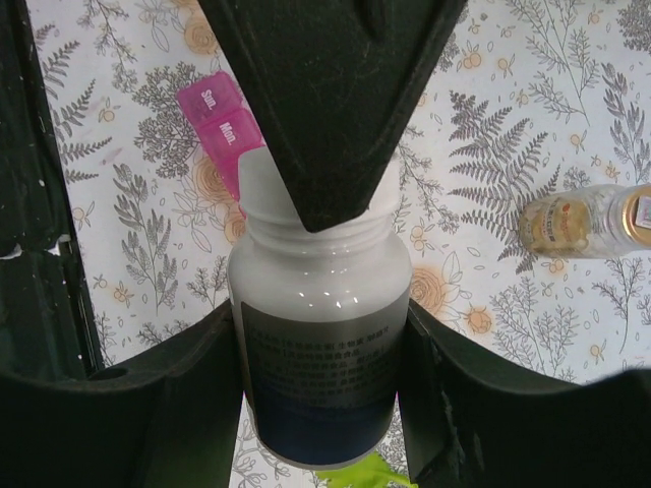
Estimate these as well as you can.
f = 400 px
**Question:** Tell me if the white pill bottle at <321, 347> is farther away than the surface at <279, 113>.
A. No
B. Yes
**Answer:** B.

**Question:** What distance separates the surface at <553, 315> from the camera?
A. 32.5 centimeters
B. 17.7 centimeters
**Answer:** A.

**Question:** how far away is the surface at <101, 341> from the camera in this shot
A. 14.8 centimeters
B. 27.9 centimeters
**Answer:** B.

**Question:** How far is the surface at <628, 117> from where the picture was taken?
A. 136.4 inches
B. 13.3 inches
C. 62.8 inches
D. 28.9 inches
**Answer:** B.

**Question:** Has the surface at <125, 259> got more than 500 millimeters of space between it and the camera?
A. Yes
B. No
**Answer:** B.

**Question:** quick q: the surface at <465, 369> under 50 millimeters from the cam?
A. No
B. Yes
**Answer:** A.

